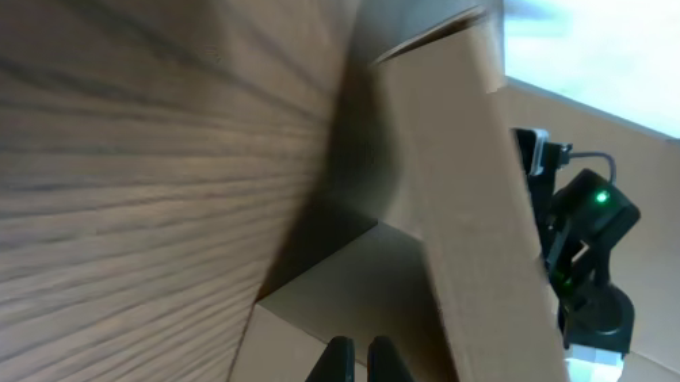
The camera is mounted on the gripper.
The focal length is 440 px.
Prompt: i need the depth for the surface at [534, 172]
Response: 38.7 cm

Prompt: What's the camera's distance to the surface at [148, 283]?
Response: 12.0 cm

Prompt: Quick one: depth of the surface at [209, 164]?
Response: 12.2 cm

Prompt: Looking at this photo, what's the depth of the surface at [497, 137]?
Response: 13.6 cm

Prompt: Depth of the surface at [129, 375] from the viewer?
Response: 13.0 cm

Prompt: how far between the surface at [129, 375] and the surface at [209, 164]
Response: 6.8 cm

